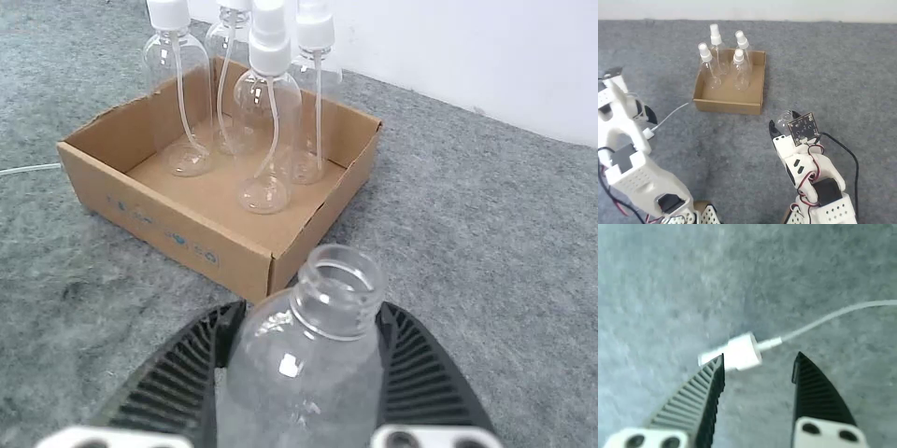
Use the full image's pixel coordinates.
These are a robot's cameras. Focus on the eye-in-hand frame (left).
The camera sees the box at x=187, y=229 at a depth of 23.4 cm.
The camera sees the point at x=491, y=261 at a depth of 30.3 cm.
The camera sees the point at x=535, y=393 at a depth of 23.9 cm.
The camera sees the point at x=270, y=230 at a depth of 29.6 cm.
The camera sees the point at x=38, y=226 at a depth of 27.7 cm.
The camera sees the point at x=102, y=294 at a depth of 24.9 cm.
